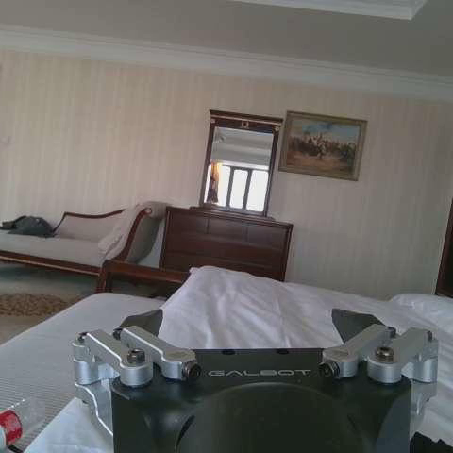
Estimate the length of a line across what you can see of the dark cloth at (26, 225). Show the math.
Physical span ≈ 46.1 cm
Endpoints: (2, 223), (51, 227)
Apparent span = √((51 - 2)² + (227 - 223)²) = 49 px
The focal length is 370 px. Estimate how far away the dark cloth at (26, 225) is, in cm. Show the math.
Depth = focal length · physical span / apparent span = 370 · 46.1 / 49 = 348.1 cm
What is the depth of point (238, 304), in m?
1.278
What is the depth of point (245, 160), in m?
3.678
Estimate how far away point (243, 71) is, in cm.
366.2
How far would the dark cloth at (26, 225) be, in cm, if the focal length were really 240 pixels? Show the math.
Depth = focal length · physical span / apparent span = 240 · 46.1 / 49 = 225.8 cm
